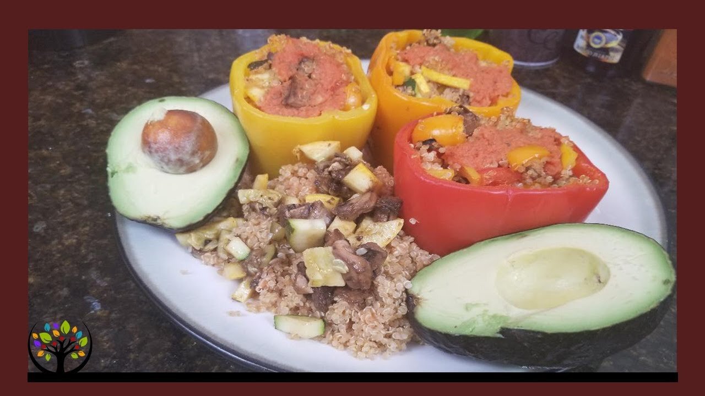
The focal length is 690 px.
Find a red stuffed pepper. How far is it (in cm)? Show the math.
Position in the image: (487, 179)
Endpoints: (394, 177), (608, 181)
Size in the image = sqrt((608 - 394)^2 + (181 - 177)^2) = 214 px
True size ≈ 10.1 cm
Depth = focal length * true size / size in the image = 690 * 10.1 / 214 = 32.6 cm
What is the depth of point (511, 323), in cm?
27.2
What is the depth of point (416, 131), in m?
0.34
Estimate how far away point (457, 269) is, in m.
0.29
